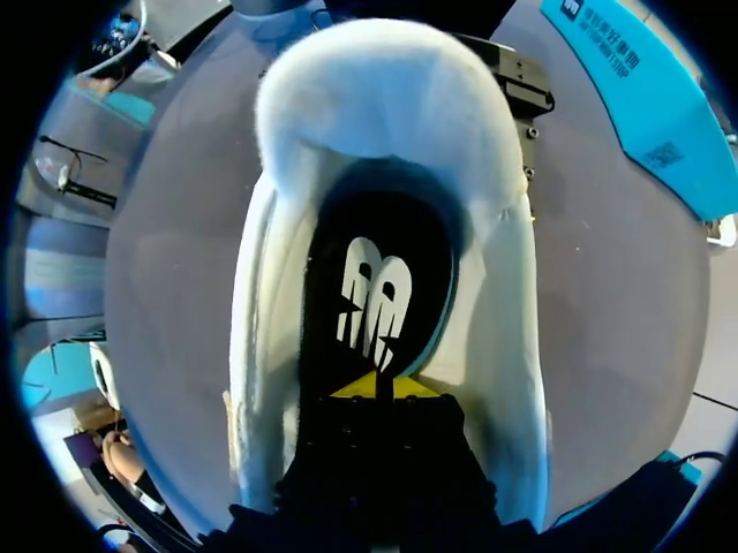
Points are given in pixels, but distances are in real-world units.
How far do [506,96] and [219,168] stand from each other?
8.15 inches

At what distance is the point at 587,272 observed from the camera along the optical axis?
0.427ft

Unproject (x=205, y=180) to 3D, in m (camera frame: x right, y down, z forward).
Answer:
(-0.155, -0.089, 0.153)

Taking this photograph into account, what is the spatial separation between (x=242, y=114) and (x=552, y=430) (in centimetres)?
37.4

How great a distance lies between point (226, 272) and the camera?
5.84 inches

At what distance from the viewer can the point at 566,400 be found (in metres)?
0.13

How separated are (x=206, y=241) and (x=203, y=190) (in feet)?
0.16

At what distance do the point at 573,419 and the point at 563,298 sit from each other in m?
0.10

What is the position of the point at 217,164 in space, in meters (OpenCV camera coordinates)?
(-0.144, -0.102, 0.152)

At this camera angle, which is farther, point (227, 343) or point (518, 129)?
point (227, 343)

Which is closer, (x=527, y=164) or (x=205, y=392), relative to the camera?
(x=527, y=164)

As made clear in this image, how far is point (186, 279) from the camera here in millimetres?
152

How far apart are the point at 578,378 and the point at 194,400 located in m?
0.32

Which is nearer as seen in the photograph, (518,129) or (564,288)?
(518,129)

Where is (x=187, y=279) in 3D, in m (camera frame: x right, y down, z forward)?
(-0.164, -0.003, 0.152)

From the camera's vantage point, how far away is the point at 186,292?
151mm

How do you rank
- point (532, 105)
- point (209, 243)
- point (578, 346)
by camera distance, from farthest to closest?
point (209, 243)
point (578, 346)
point (532, 105)

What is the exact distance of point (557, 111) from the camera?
0.434 ft

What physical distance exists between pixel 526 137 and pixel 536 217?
70 mm

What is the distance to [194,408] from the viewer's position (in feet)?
0.49

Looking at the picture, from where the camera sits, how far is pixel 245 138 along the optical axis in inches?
5.92

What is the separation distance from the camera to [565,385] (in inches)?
5.11

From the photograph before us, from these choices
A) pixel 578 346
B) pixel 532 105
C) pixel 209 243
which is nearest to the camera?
pixel 532 105
